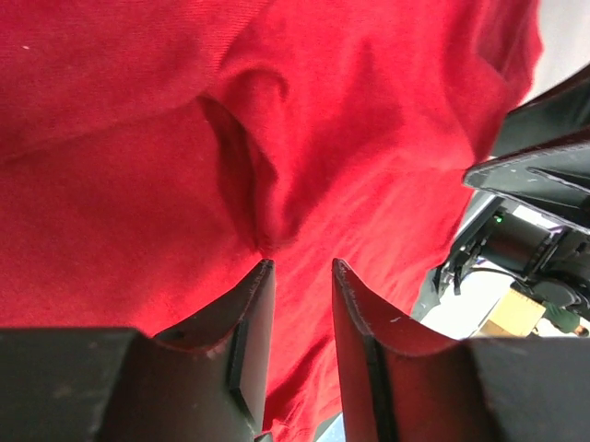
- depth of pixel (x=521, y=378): 31 mm.
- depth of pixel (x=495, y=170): 212 mm.
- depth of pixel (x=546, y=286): 365 mm.
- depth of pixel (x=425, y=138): 163 mm.
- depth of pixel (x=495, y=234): 412 mm.
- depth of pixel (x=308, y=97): 134 mm.
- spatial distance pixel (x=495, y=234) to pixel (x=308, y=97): 361 mm.
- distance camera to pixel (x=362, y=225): 225 mm.
